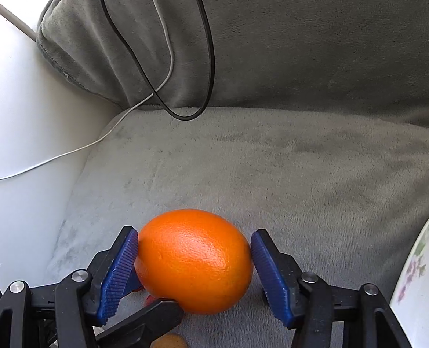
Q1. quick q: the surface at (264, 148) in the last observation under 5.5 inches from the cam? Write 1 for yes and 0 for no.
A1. 0

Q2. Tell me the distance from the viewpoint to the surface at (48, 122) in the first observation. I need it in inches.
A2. 10.4

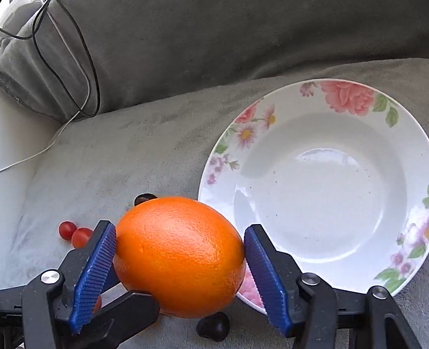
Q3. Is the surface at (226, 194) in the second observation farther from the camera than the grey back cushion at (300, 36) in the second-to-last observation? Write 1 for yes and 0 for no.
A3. 1

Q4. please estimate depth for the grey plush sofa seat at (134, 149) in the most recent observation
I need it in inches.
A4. 11.9

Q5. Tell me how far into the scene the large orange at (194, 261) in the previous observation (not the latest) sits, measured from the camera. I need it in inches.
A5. 4.0

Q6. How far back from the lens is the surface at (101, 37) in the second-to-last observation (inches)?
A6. 7.5

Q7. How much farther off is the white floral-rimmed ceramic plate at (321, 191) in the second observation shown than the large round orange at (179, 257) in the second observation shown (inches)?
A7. 3.1

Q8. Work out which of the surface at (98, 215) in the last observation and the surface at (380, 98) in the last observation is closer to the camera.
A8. surface at (380, 98) in the last observation

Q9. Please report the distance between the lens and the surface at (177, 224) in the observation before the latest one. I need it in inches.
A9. 4.6

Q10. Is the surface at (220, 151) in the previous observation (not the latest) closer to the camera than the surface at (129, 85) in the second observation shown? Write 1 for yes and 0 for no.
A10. 1

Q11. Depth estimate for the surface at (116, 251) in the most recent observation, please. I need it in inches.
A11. 4.5

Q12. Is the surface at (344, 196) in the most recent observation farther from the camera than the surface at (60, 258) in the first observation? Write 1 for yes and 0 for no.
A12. 0

